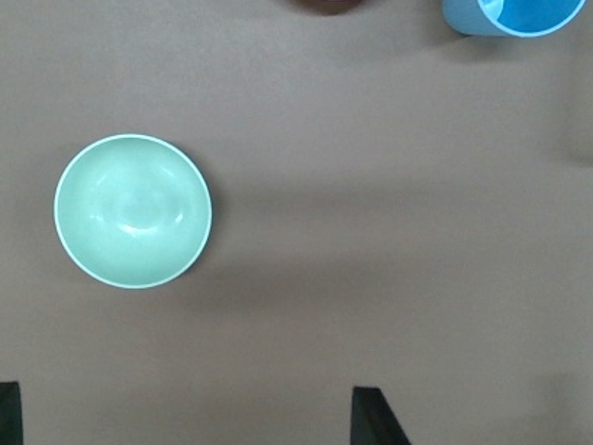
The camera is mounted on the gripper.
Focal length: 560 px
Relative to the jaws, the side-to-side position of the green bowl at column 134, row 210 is 7.4 cm to the left.
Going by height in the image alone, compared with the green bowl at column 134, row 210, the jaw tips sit lower.
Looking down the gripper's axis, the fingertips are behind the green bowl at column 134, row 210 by 36.5 cm.
